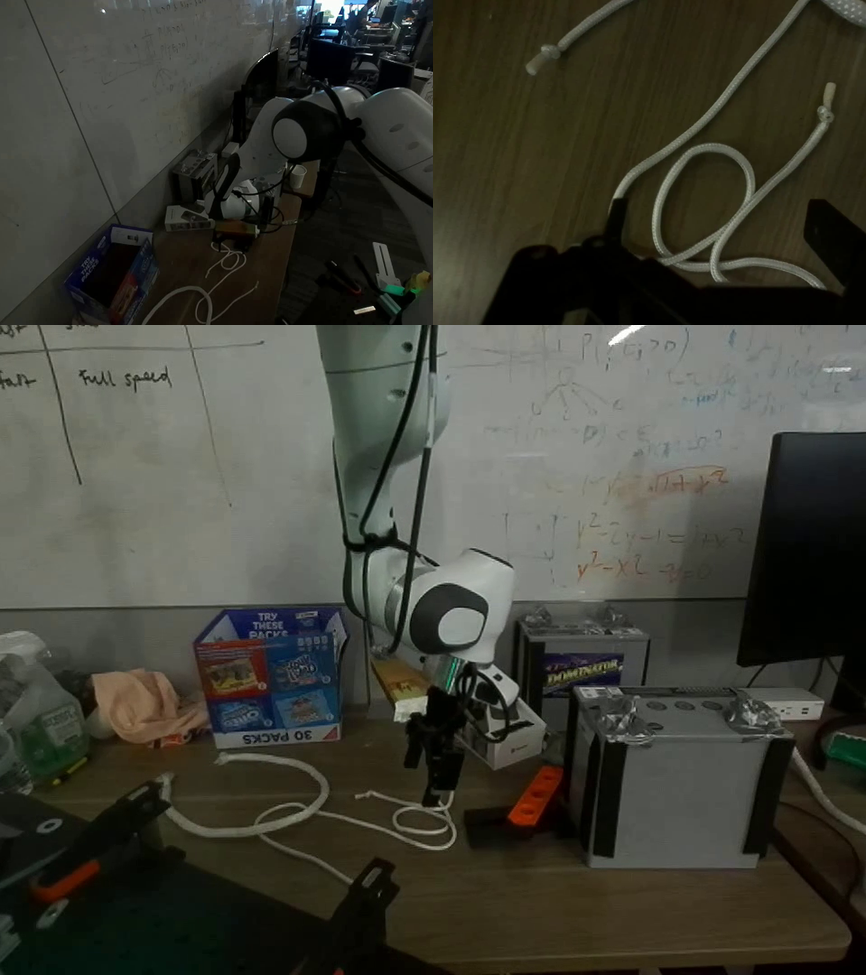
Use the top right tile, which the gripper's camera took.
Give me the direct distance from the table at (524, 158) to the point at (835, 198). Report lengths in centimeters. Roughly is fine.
22 centimetres

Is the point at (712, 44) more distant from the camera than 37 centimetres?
No

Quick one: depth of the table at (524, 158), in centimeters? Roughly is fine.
23 centimetres

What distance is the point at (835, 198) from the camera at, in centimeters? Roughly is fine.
24 centimetres

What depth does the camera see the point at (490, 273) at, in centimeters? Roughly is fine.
23 centimetres

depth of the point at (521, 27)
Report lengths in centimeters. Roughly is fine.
23 centimetres

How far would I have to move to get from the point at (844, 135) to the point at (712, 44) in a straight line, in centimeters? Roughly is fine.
12 centimetres

